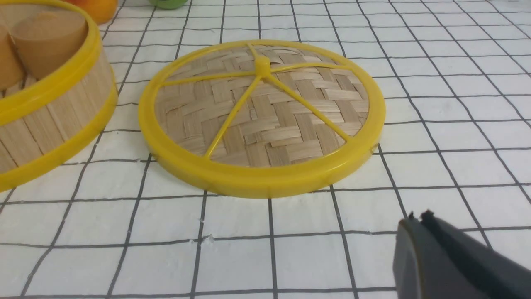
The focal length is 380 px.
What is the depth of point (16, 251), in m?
0.247
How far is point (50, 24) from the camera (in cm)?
33.2
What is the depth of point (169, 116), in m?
0.316
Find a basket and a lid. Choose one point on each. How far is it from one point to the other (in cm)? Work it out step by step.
Basket: at (54, 112), depth ≈ 28.5 cm
Lid: at (261, 116), depth ≈ 30.0 cm
Difference across the image ≈ 15.6 cm
Depth difference = 30.0 - 28.5 = 1.5 cm
Distance = √(difference across the image² + depth difference²) = √(15.6² + 1.5²) = 15.7 cm
